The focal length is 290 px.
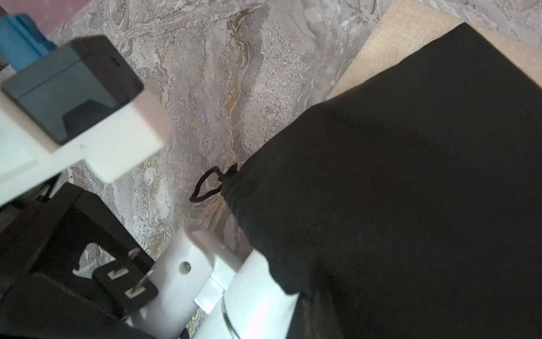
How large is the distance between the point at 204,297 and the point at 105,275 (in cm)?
4.9

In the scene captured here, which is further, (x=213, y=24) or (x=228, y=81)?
(x=213, y=24)

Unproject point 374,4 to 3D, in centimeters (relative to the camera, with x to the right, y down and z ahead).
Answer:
(10.5, -15.5, 26.9)

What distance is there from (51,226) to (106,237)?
2.9cm

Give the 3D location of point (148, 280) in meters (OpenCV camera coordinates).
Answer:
(-0.061, 0.052, 0.163)

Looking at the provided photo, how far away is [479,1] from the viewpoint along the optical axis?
0.764 ft

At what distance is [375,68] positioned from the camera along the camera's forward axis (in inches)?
9.94

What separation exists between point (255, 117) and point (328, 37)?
10.6 centimetres

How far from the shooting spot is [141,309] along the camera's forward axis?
16.1 centimetres

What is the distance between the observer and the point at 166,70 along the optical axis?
1.117 feet

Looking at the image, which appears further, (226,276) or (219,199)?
(219,199)

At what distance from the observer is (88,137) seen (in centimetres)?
11.3

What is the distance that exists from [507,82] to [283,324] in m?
0.227

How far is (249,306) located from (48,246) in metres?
0.108

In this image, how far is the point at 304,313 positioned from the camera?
8.4 centimetres

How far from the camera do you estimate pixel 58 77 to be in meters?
0.104

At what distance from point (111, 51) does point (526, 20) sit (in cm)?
30.9

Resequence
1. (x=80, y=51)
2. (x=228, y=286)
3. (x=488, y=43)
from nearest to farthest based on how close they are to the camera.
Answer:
(x=80, y=51) → (x=228, y=286) → (x=488, y=43)

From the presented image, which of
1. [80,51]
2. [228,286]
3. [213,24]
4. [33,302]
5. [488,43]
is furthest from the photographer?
[213,24]

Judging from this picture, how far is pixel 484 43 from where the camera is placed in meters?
0.212

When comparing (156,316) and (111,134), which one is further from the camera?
(156,316)

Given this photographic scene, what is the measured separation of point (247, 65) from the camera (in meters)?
0.304

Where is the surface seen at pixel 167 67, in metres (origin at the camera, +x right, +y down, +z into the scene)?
(-0.116, -0.110, 0.341)
